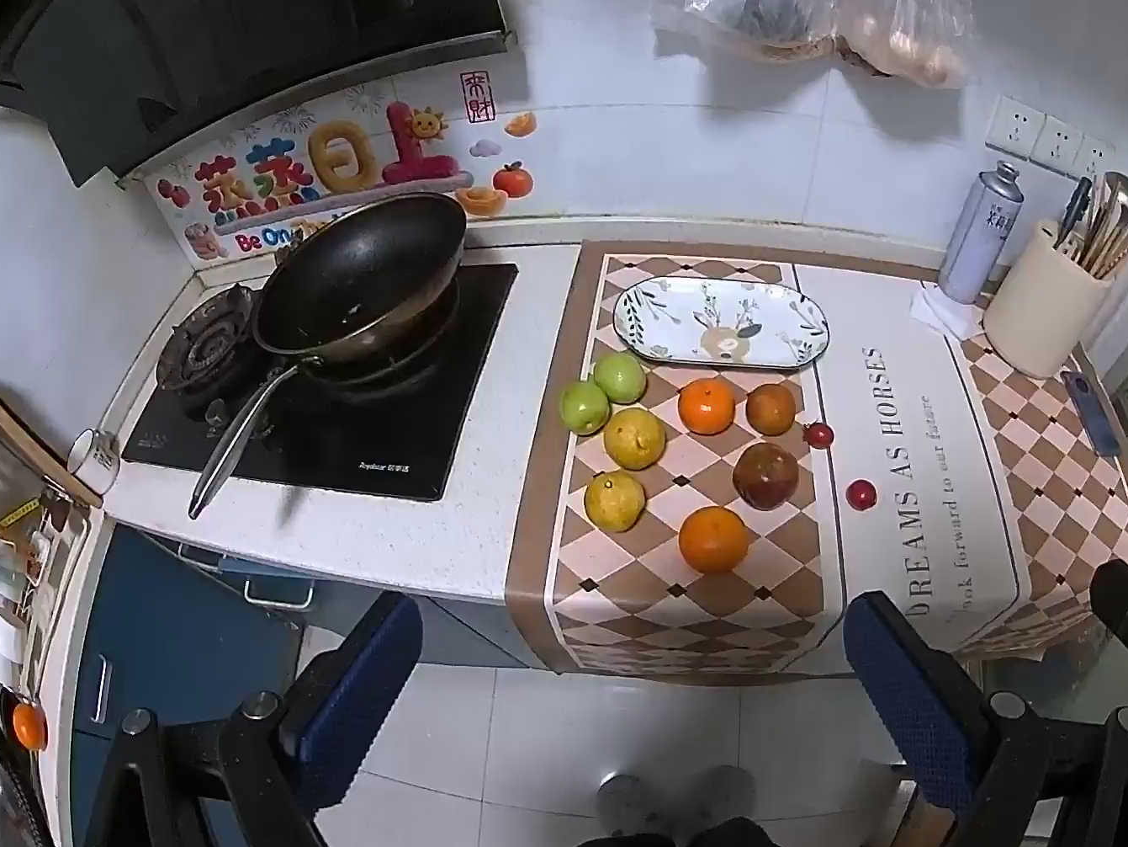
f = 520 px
After spinning the image a half circle, would the brown fruit at [764, 474] lie right or left of centre? Answer: Left
If the gripper drifted off the black wok and ended up over the brown fruit at [764, 474], which way did it drift, right or left? Answer: Right
Of two statements, 'the black wok is left of the centre' and 'the black wok is right of the centre', which is true, the first or the second? Answer: The first
